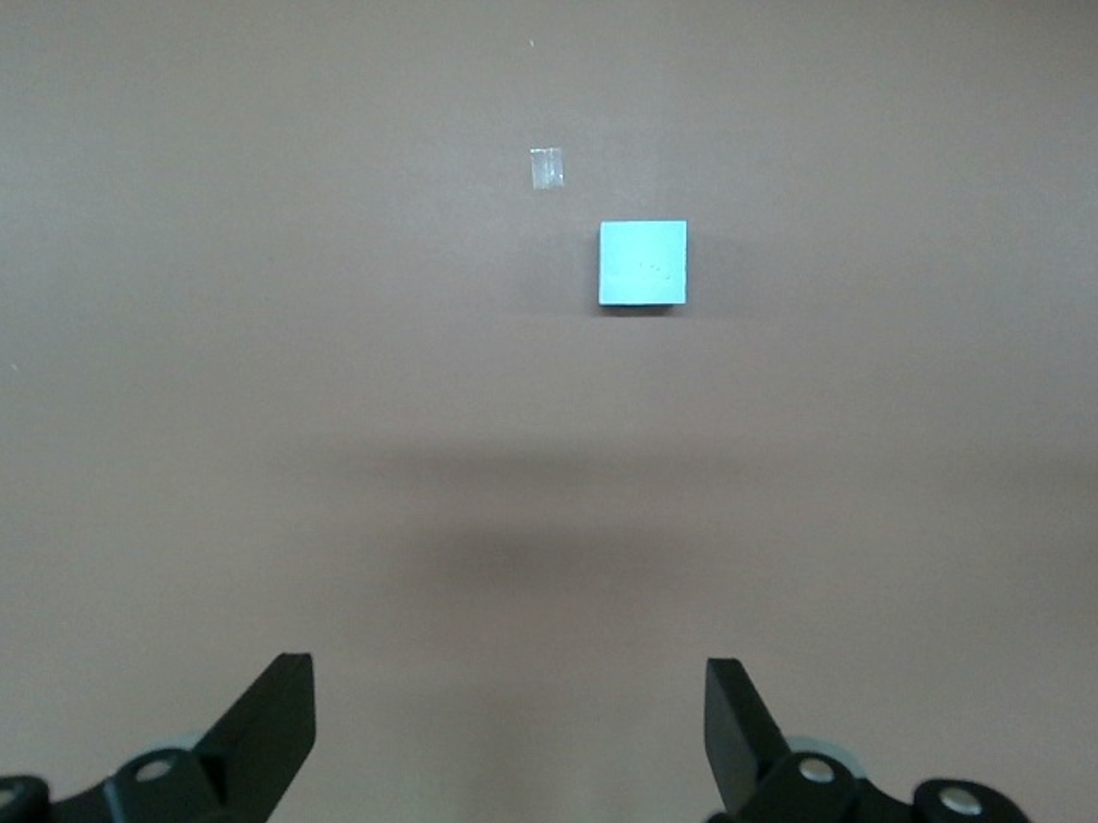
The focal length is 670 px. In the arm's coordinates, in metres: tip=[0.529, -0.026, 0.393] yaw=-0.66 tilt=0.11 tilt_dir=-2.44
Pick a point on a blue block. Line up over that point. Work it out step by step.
Blue block: at (642, 252)
Spot straight below the gripper: (553, 398)
Gap right in the image ≈ 0.069 m
Gap up in the image ≈ 0.116 m
Image right, in the arm's axes = (cos(yaw), sin(yaw)) = (cos(-0.66), sin(-0.66)) = (0.790, -0.613)
Image up, in the arm's axes = (-sin(yaw), cos(yaw)) = (0.613, 0.790)
Move = gap right * image right + gap up * image up = 0.069 * (0.790, -0.613) + 0.116 * (0.613, 0.790) = (0.126, 0.049) m
New position = tip + move = (0.529, -0.026) + (0.126, 0.049) = (0.655, 0.023) m
Distance to move = sqrt(0.126^2 + 0.049^2) = 0.135 m
Lined up before moving (within 0.02 m)? 0.135 >= 0.02, so no
